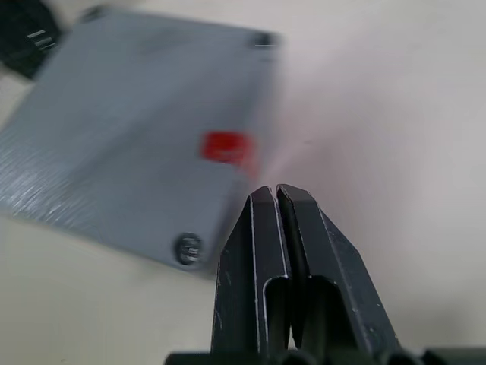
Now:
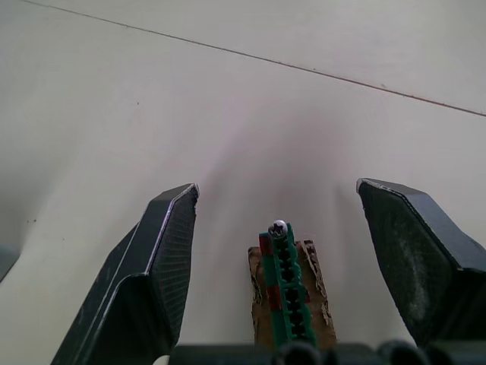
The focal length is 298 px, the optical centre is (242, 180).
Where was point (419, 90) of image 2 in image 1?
out of view
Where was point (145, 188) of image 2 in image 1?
[435, 156]
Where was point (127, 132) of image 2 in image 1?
[409, 89]
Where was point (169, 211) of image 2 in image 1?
on the gripper
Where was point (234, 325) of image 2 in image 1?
out of view
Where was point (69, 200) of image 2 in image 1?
[350, 142]
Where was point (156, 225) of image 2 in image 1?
on the gripper
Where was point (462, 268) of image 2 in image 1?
on the gripper
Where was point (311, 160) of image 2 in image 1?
out of view
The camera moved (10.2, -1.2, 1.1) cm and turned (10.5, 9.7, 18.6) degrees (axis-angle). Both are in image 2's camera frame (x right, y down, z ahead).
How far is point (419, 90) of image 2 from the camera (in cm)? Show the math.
Same point in image 1: out of view, so can't triangulate
Estimated depth ≈ 14.8 cm
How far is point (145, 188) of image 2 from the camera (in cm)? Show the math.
Same point in image 1: (435, 156)
Lens distortion: small
Corrected for the turn = (435, 156) rotated by (-10.5, -9.7, -18.6) degrees = (361, 163)
Parallax in x = 361 - 145 = 216 px
Pixels from centre = 361 - 242 = 119 px
Depth = (focal length * move right - pixels from centre * move ahead) / parallax = (298 * 10.2 - 119 * 1.1) / 216 = (3039.6 - 130.9) / 216 = 2908.7 / 216 = 13.5 cm
